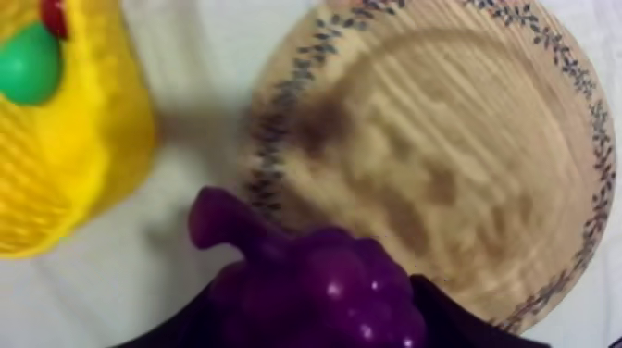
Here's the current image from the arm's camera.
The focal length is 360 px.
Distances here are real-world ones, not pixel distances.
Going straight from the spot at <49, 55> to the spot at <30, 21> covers 0.049 metres.
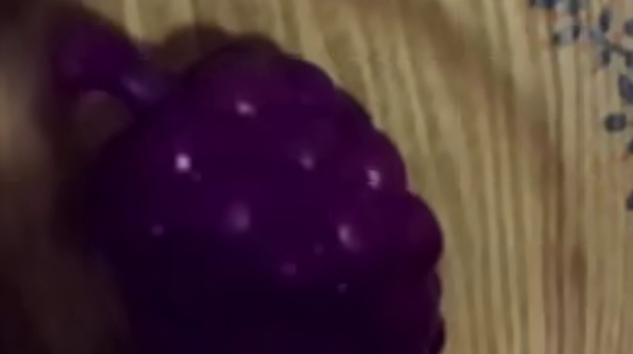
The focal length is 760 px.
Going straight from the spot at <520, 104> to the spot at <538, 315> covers 0.071 metres.
